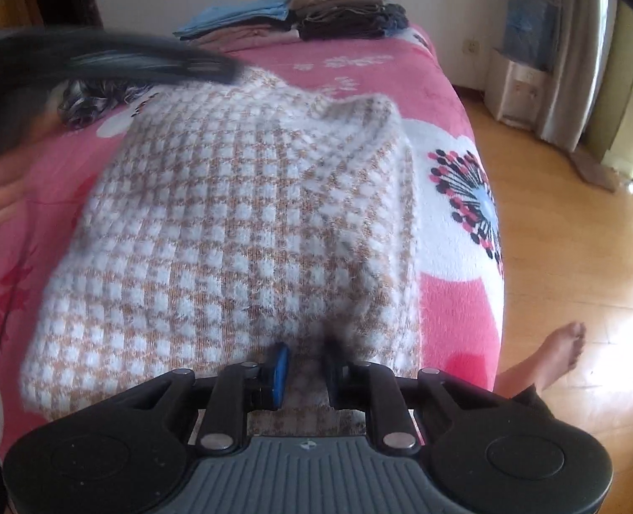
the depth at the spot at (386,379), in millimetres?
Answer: 85
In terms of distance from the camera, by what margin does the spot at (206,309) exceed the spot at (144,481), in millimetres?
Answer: 98
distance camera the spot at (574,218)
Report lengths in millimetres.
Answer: 823
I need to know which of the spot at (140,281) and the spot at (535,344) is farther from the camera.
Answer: spot at (535,344)
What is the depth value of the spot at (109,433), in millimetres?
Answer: 48
